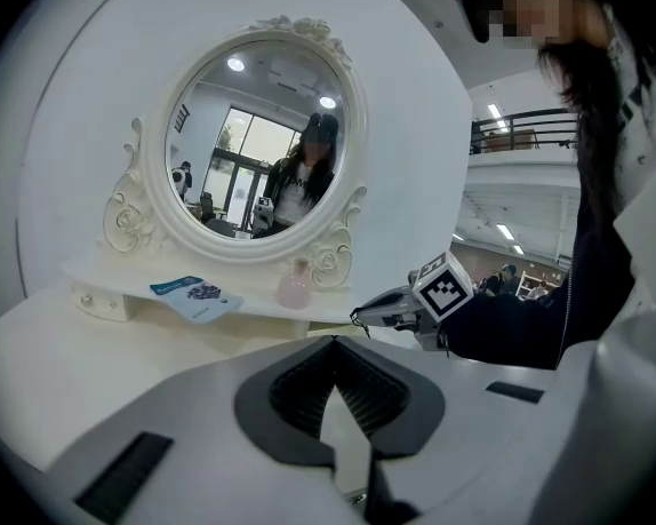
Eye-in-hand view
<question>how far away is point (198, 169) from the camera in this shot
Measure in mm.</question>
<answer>322 millimeters</answer>
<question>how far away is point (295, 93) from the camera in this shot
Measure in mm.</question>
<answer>332 millimeters</answer>
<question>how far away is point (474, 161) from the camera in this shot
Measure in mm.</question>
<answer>1874 millimeters</answer>
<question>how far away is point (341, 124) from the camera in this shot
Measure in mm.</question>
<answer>395 millimeters</answer>
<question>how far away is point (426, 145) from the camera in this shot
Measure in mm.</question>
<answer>513 millimeters</answer>
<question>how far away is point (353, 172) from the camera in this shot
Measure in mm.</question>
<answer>421 millimeters</answer>
